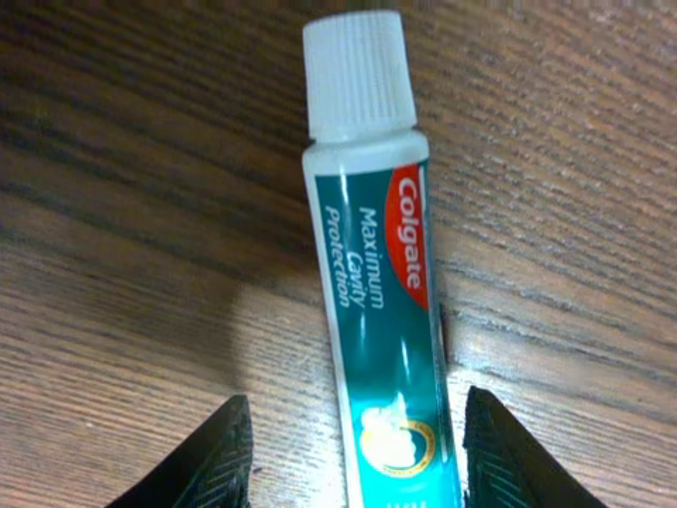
Which lies at the greater depth: the spot at (363, 144) or the spot at (577, 347)?
Options: the spot at (363, 144) | the spot at (577, 347)
the spot at (577, 347)

Give me the range from the camera to the spot at (275, 289).
Options: 4 in | 17 in | 2 in | 8 in
4 in

Now find how far the spot at (363, 144) is from the spot at (21, 261).
Options: 3 in | 2 in
3 in

